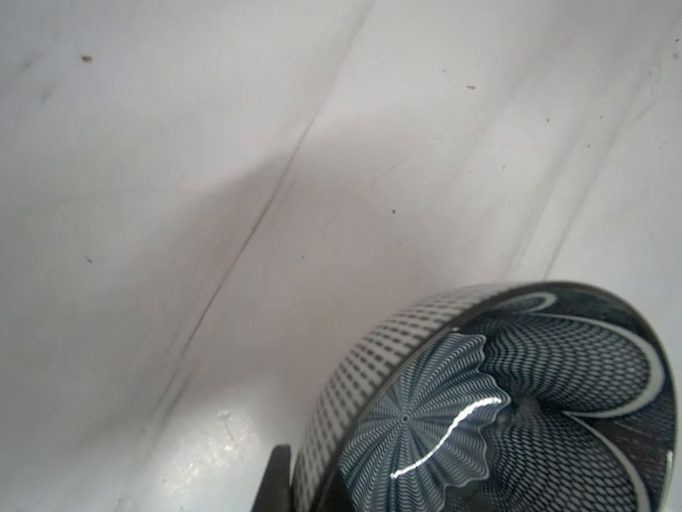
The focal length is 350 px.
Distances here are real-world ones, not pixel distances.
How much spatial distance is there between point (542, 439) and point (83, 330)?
0.154 meters

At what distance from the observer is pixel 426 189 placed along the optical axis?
14.0 centimetres

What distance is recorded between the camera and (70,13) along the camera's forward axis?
90 millimetres

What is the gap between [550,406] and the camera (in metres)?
0.123

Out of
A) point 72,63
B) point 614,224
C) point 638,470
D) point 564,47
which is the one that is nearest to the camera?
point 72,63

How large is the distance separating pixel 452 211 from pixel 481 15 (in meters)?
0.070

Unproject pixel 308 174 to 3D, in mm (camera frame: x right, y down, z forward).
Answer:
(-12, -26, 120)

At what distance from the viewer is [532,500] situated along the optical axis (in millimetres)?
124

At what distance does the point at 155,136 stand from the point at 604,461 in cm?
16.7

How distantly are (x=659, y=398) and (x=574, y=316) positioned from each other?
3.0 centimetres

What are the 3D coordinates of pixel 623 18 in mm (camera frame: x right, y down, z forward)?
(125, -99, 175)

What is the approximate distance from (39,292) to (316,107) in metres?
0.100

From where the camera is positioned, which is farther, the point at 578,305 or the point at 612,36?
the point at 612,36

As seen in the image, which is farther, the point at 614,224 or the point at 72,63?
the point at 614,224

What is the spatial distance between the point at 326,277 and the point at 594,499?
106 mm

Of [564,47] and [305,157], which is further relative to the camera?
[564,47]

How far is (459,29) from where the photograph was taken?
14.0cm

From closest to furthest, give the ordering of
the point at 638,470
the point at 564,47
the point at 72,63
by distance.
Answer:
1. the point at 72,63
2. the point at 638,470
3. the point at 564,47

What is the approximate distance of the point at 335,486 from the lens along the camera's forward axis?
7.5 centimetres

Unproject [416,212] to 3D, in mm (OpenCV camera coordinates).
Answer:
(28, -15, 139)

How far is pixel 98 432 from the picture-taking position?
0.100m

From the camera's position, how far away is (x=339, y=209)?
126 mm

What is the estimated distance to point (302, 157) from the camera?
119 mm
